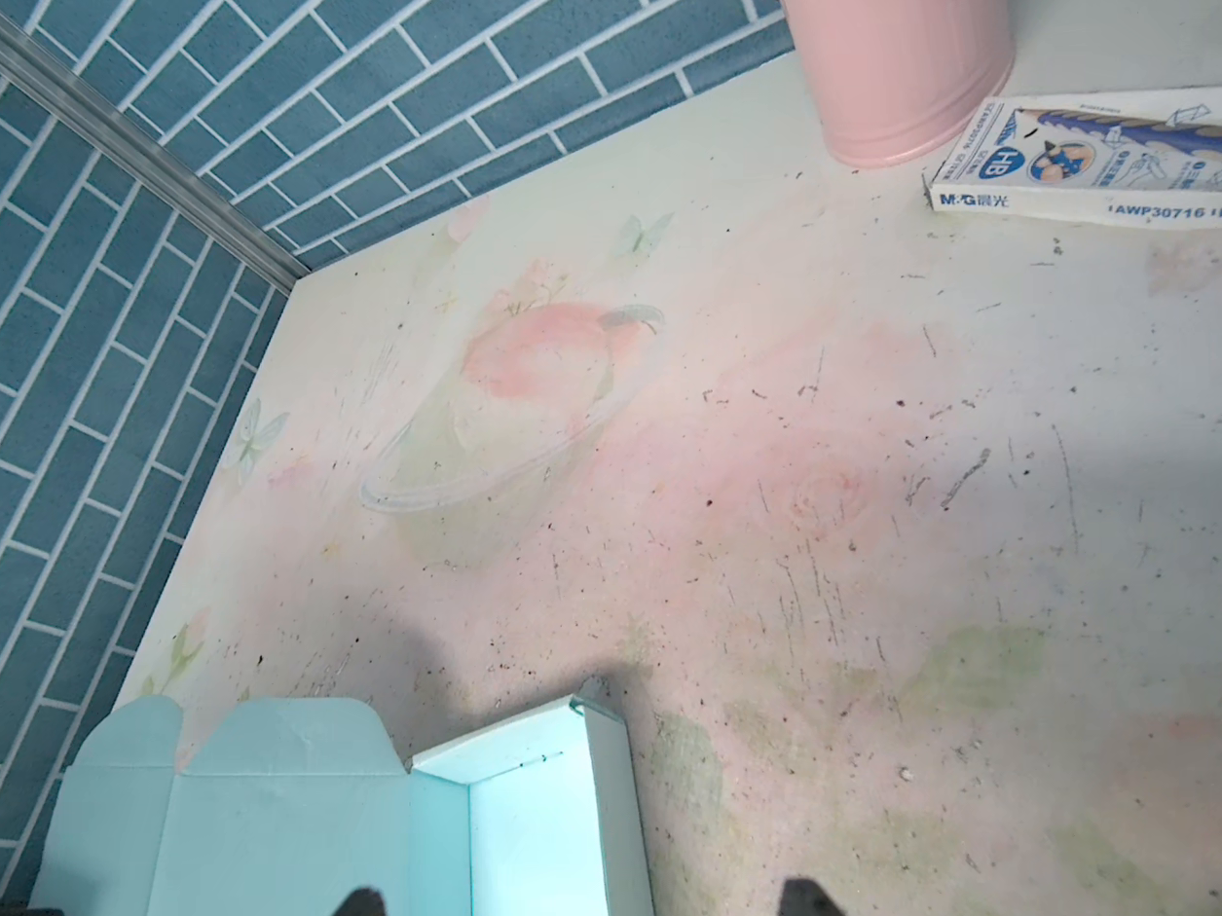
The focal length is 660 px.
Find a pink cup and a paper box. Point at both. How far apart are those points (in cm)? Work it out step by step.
Pink cup: pixel (897, 13), depth ~ 28.7 cm
Paper box: pixel (202, 864), depth ~ 26.9 cm
Difference across the image ~ 44.8 cm
Depth difference = 28.7 - 26.9 = 1.8 cm
Distance = sqrt(difference across the image**2 + depth difference**2) = sqrt(44.8**2 + 1.8**2) = 44.8 cm
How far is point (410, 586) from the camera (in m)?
0.451
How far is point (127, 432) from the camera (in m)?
0.721
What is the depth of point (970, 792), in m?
0.227
